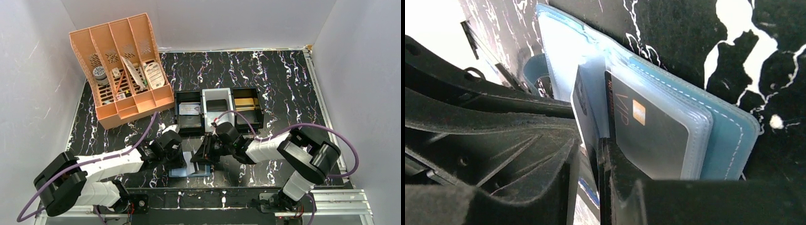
Operator: i need the depth for the black card at [650, 130]
Robot: Approx. 124 mm.
Operator: For alignment with the black card at [650, 130], is a left correction of the hand required? Yes or no?
Robot: No.
